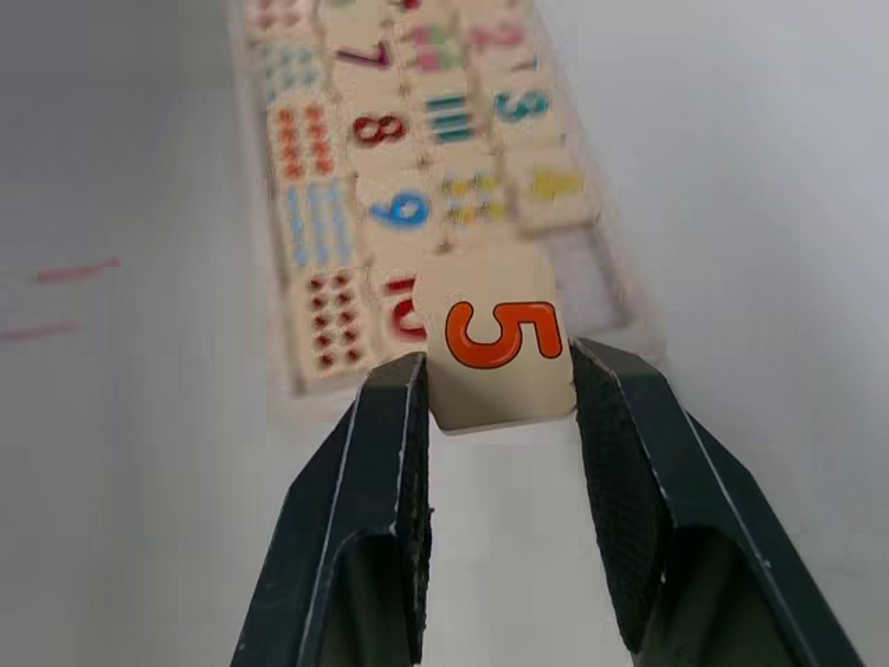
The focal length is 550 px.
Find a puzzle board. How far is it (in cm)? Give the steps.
Position in the image: (411, 125)
Edge pixels: (254, 199), (594, 162)
Size in the image = √((594 − 254)² + (199 − 162)²) = 342 px
Actual size ≈ 12.7 cm
Distance = focal length × actual size / size in the image = 550 × 12.7 / 342 = 20.4 cm
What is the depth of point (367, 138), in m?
0.21
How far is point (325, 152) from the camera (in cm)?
20.3
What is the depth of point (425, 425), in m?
0.09
